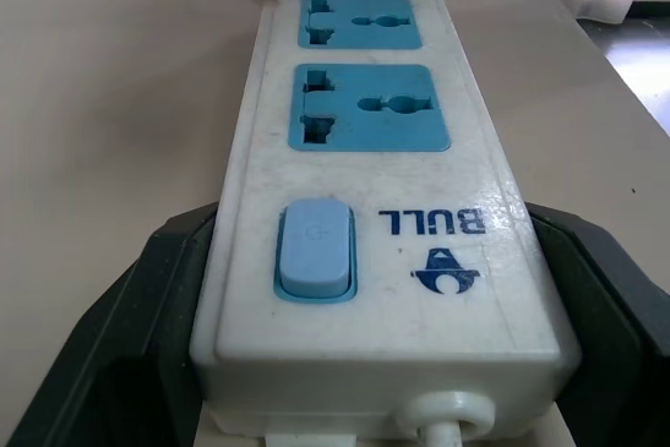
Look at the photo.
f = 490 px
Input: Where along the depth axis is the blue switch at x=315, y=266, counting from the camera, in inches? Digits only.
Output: 2.9
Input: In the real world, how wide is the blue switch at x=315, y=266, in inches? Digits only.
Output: 0.5
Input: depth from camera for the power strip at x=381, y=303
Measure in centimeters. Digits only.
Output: 7.2
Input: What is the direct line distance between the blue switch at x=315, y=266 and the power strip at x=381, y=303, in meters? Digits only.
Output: 0.011
